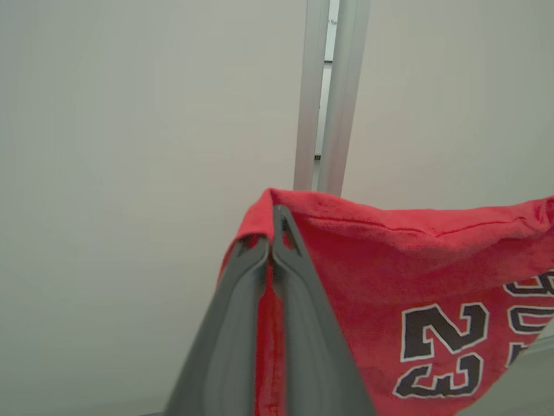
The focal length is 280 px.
The camera's distance to the point at (153,380) is greater than its distance to the point at (352,110) by twelve centimetres.
The camera's distance to the point at (547,22) is greater than its distance to the point at (27,166) by eight centimetres.
The camera's distance to the point at (180,255) is greater than its distance to the point at (169,113) by eight centimetres.
The z-distance from the camera to the point at (281,106) is thirty-eight centimetres.
The segment joining the point at (27,166) and the point at (547,22) has a length of seventy-seven centimetres.
